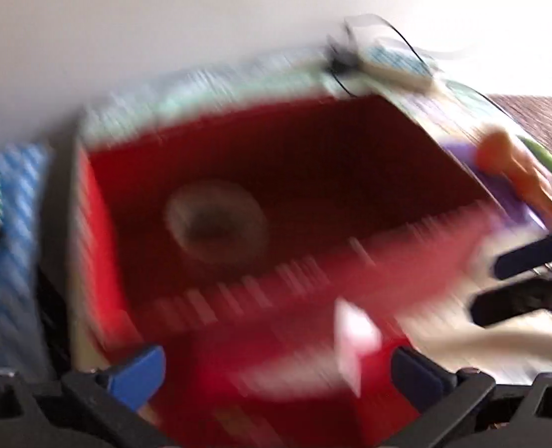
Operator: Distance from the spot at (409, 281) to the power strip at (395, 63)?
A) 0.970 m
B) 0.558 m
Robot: B
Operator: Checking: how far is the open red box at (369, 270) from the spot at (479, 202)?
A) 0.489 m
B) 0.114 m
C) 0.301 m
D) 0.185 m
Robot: B
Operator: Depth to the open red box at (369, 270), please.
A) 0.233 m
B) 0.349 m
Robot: A
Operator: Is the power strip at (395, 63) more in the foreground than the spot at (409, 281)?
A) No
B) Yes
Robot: A
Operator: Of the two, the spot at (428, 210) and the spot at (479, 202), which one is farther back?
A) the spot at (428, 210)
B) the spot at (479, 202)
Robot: A
